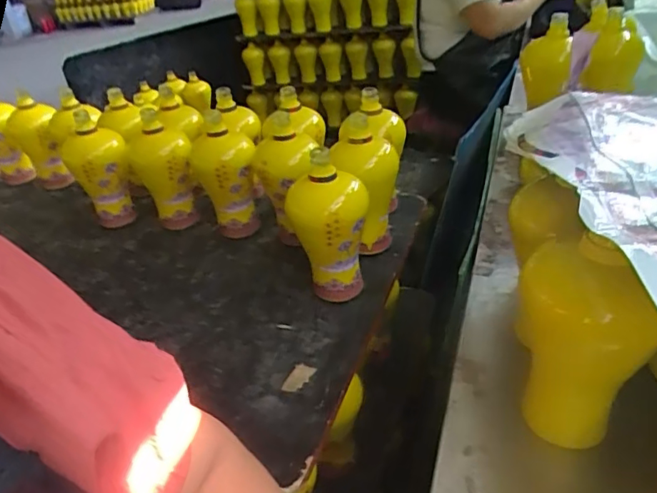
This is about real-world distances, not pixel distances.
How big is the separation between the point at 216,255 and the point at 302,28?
101.8cm

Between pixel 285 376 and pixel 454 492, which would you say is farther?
pixel 285 376

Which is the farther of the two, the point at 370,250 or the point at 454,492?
the point at 370,250

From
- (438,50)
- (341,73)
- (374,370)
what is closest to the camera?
(374,370)

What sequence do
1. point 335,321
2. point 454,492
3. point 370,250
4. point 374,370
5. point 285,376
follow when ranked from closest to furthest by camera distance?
point 454,492, point 285,376, point 335,321, point 370,250, point 374,370

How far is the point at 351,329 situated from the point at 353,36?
3.263ft

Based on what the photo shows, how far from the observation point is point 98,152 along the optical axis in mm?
887

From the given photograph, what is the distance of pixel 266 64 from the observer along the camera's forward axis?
1837 millimetres

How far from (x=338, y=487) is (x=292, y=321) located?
243 millimetres

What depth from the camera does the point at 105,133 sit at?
895mm

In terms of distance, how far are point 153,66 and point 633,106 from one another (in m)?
1.58

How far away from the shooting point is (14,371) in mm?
196

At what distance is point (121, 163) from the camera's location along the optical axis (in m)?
0.89

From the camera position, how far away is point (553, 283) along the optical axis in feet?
1.29

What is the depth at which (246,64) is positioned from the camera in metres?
1.88

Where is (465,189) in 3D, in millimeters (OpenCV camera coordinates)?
(316, -131, 1262)

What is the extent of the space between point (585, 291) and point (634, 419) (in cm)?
16.5

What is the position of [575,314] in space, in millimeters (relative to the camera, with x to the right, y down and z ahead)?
(171, 47, 378)

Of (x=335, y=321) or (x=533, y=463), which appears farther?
(x=335, y=321)

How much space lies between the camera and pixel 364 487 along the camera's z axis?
2.497 feet

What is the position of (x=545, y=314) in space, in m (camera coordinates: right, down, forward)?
(0.161, 0.050, 0.404)

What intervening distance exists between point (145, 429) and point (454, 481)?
0.26 m

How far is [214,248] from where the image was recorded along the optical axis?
2.855 ft
